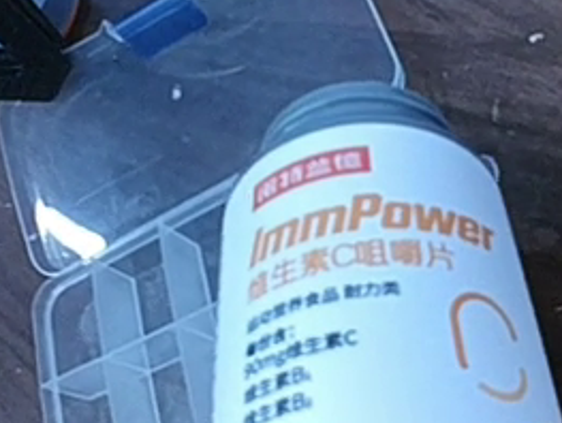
est. distance point (x=428, y=285) to the white-and-orange pill bottle at (x=387, y=394):
2 cm
which farther point (x=281, y=139) or the white-and-orange pill bottle at (x=387, y=394):
point (x=281, y=139)
Euclidean distance point (x=214, y=118) to point (x=281, y=139):
11 cm
point (x=214, y=118) range from camera:
23 cm
d(point (x=35, y=291), point (x=131, y=90)):
8 cm
point (x=35, y=291) vs point (x=428, y=285) nearer:
point (x=428, y=285)
deeper of point (x=131, y=90) and point (x=368, y=233):
point (x=131, y=90)
